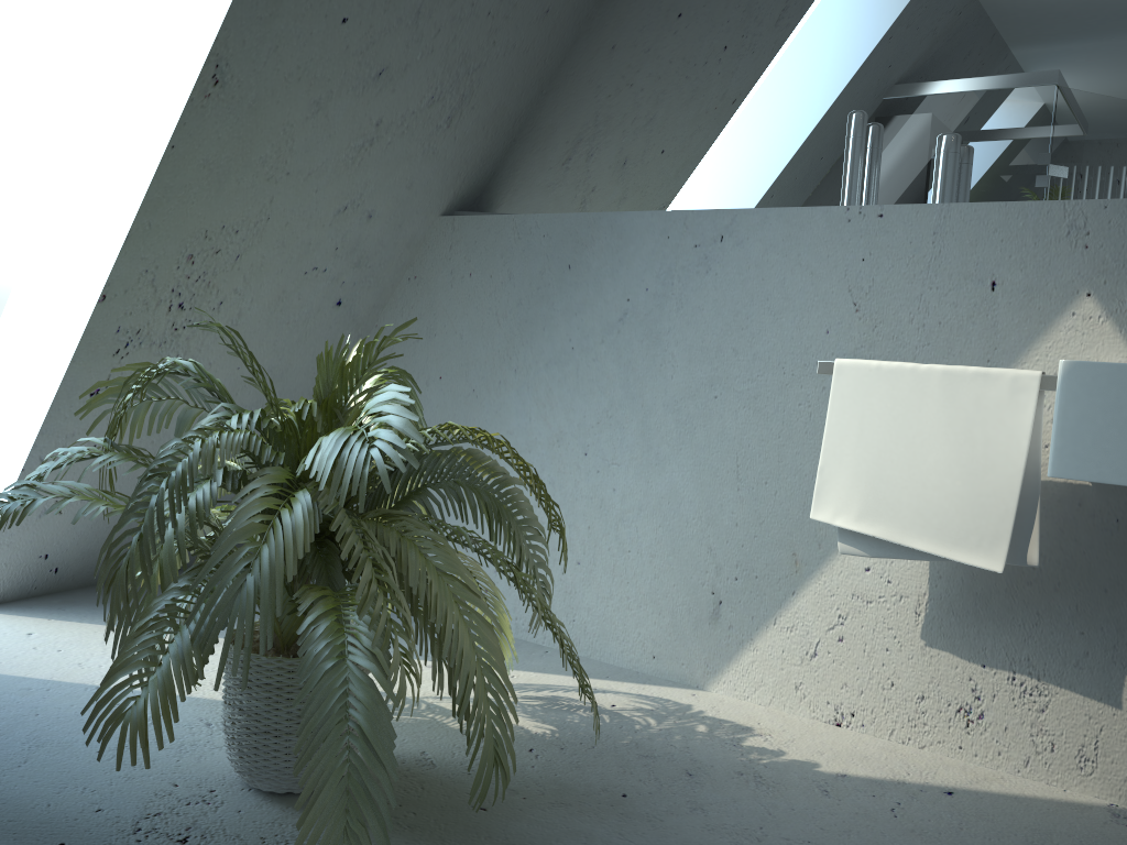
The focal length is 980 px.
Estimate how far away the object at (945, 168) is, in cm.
219.4
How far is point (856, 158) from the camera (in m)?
2.287
